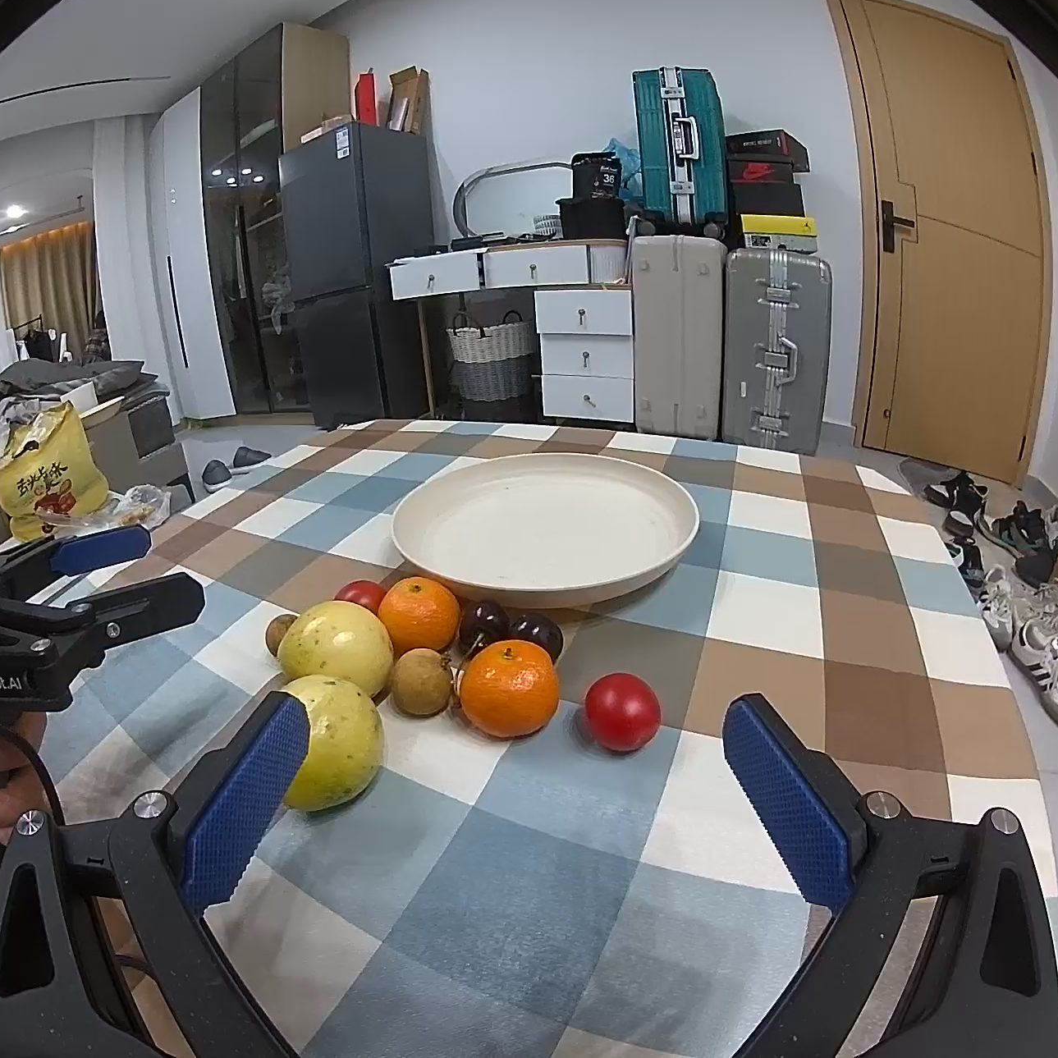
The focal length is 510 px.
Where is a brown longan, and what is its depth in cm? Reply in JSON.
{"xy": [421, 682], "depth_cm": 23.3}
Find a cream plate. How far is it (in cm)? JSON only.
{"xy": [546, 529], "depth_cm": 39.1}
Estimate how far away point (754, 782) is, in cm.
8.9
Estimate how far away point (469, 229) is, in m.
2.185
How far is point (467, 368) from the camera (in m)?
2.120
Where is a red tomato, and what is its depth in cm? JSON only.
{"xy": [622, 712], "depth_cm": 21.1}
